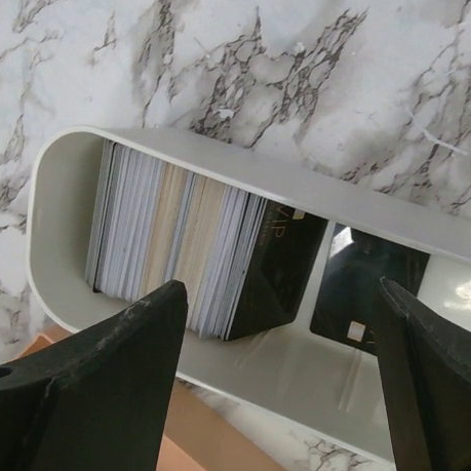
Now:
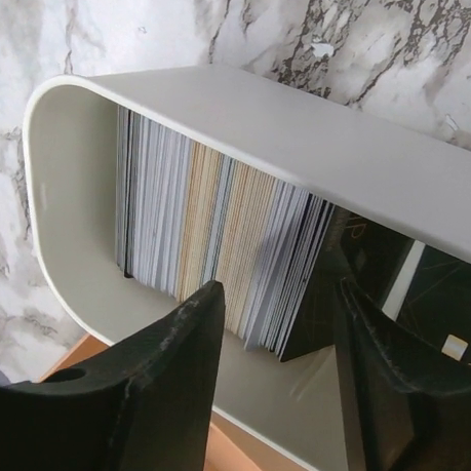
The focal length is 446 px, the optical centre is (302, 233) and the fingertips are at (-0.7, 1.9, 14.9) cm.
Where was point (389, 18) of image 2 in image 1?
[268, 93]
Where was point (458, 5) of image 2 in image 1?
[309, 86]
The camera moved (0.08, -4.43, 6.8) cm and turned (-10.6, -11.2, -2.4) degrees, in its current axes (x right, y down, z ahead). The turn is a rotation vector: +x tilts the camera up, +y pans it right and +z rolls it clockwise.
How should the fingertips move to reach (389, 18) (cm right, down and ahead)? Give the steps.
Match in image 1: (268, 93)
Lens distortion: small
Corrected for the turn = (268, 93) rotated by (10.6, 11.2, 2.4) degrees = (365, -5)
Shift in x = 365 − 389 = -24 px
Pixels from centre = 365 − 302 = 63 px
Depth = (focal length × move right − pixels from centre × move ahead) ÷ shift = (446 × 0.08 − 63 × 6.8) ÷ (-24) = (35.68 − 428.4) ÷ (-24) = -392.72 ÷ (-24) = 16.4 cm
Right of the camera = (x − centre x) × depth ÷ focal length = (389 − 302) × 16.4 ÷ 446 = 3.2 cm
Down from the camera = (y − centre y) × depth ÷ focal length = (18 − 233) × 16.4 ÷ 446 = -7.9 cm
Offset = (right, down, depth) − fingertips = (3.2, -7.9, 16.4) − (-0.7, 1.9, 14.9) = (3.9, -9.8, 1.5) cm
Would closing now pinch that exact spot? no
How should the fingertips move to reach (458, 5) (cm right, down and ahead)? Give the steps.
Match in image 1: (309, 86)
Lens distortion: small
Corrected for the turn = (309, 86) rotated by (10.6, 11.2, 2.4) degrees = (411, -16)
Shift in x = 411 − 458 = -47 px
Pixels from centre = 411 − 302 = 109 px
Depth = (focal length × move right − pixels from centre × move ahead) ÷ shift = (446 × 0.08 − 109 × 6.8) ÷ (-47) = (35.68 − 741.2) ÷ (-47) = -705.52 ÷ (-47) = 15.0 cm
Right of the camera = (x − centre x) × depth ÷ focal length = (458 − 302) × 15.0 ÷ 446 = 5.2 cm
Down from the camera = (y − centre y) × depth ÷ focal length = (5 − 233) × 15.0 ÷ 446 = -7.7 cm
Offset = (right, down, depth) − fingertips = (5.2, -7.7, 15.0) − (-0.7, 1.9, 14.9) = (5.9, -9.6, 0.1) cm
Would closing now pinch that exact spot? no
